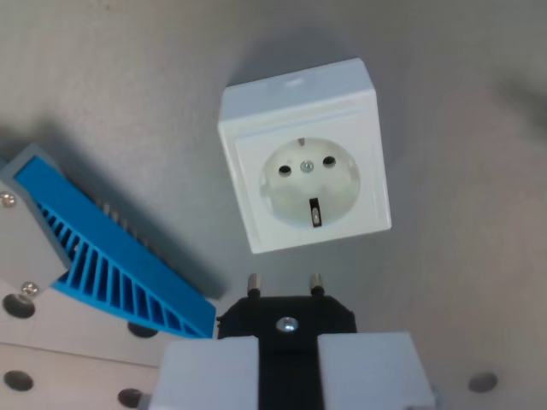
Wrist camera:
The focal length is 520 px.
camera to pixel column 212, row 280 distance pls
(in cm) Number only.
28.8
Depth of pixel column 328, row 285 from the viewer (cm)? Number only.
29.1
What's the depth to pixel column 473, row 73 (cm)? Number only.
23.5
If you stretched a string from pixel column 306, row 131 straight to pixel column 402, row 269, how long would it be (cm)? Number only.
12.5
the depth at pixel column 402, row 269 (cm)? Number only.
28.6
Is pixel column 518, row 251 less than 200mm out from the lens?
No.
